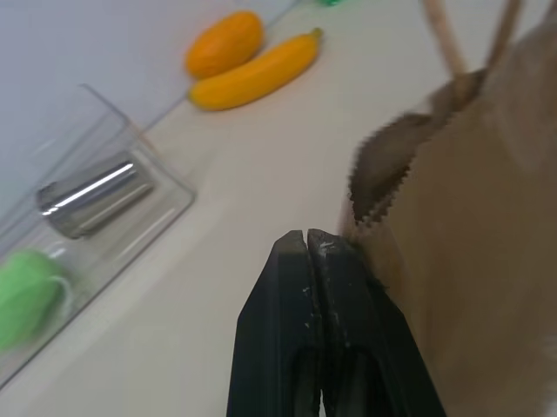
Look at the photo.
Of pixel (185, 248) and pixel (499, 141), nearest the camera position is pixel (499, 141).
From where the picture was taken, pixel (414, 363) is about 5.7 cm away.
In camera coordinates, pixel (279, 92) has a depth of 40.7 cm.
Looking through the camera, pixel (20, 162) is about 40.3 cm away.
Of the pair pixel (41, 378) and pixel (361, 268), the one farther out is pixel (41, 378).
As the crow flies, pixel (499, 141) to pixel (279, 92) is 33.9 cm.
